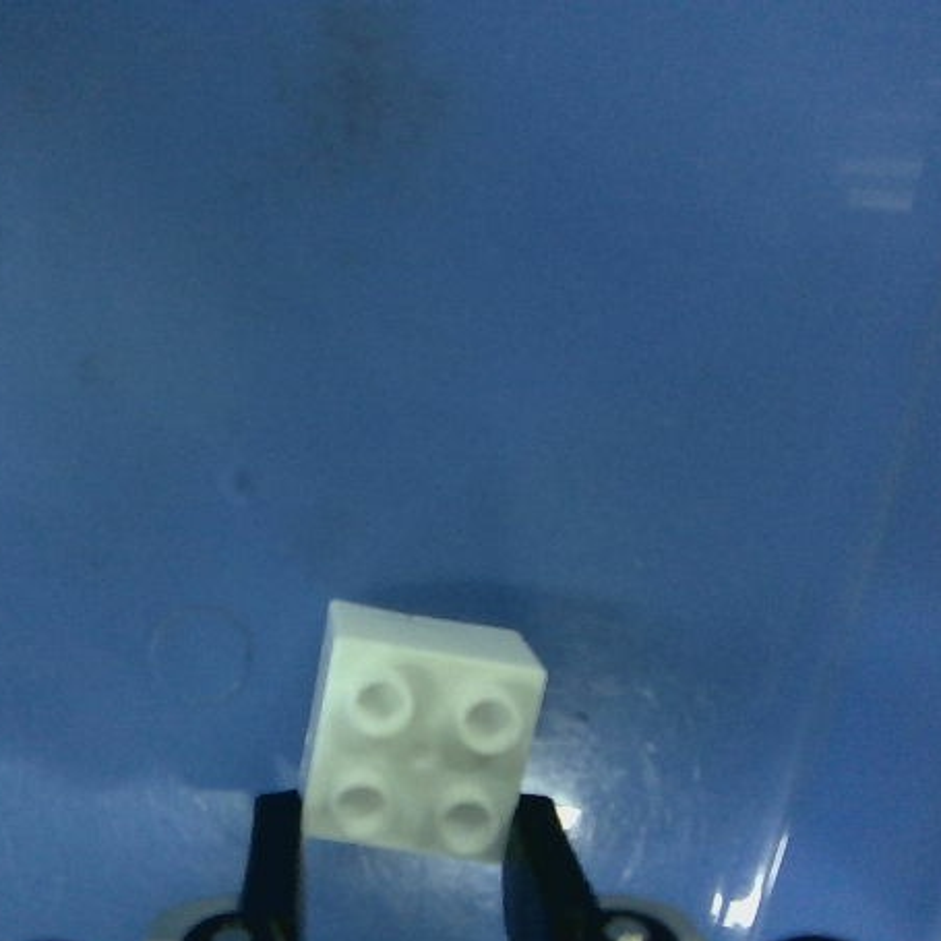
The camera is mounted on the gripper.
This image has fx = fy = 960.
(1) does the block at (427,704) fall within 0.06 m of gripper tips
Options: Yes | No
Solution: Yes
